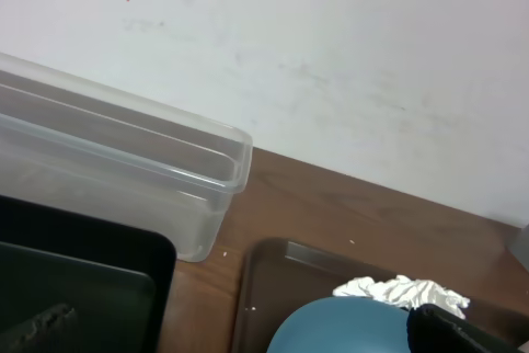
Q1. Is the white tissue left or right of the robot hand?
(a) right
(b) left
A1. (a) right

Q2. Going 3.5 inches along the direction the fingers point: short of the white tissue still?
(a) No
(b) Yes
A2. (b) Yes

